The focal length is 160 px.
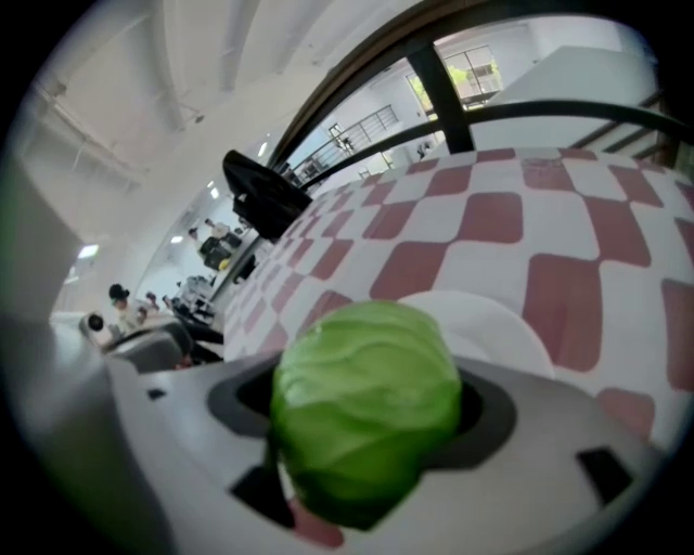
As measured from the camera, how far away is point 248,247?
40.26 inches

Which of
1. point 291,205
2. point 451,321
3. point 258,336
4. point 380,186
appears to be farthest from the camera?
point 291,205

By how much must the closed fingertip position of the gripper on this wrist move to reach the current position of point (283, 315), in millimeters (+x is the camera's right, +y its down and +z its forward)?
(-103, 16, 143)

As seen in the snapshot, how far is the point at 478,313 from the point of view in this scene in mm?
92

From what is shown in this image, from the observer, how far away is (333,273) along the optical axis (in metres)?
0.234

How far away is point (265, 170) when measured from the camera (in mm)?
566

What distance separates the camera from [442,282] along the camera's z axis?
5.14 inches

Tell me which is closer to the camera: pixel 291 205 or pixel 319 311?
pixel 319 311

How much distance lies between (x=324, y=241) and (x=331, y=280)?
0.120m

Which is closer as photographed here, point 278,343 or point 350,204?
point 278,343

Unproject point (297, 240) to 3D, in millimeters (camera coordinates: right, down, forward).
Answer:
(-149, -94, 436)

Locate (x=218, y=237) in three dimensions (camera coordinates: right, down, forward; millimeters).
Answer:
(-1676, -452, 1705)

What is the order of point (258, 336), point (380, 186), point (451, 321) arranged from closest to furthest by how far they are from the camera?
point (451, 321) < point (258, 336) < point (380, 186)

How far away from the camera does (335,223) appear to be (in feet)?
1.120

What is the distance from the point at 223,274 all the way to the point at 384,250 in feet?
4.637

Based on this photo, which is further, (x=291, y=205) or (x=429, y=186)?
(x=291, y=205)

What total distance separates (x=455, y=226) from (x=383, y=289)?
0.345ft

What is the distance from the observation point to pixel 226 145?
2435 millimetres

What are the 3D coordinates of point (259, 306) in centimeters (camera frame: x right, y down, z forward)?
(-20.5, 7.3, 33.4)

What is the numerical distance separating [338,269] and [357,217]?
122 mm

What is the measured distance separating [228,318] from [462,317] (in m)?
0.599

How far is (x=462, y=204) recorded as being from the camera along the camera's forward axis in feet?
0.539

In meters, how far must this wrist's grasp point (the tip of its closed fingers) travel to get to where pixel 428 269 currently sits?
0.107

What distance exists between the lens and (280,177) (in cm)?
60.8

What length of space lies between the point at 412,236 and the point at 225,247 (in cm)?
226.7

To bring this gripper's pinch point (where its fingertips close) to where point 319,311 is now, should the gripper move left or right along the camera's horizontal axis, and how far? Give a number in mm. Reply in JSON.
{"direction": "left", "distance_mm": 34}

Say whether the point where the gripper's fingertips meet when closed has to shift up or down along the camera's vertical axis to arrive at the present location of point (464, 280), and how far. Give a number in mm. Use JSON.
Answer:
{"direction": "up", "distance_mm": 48}
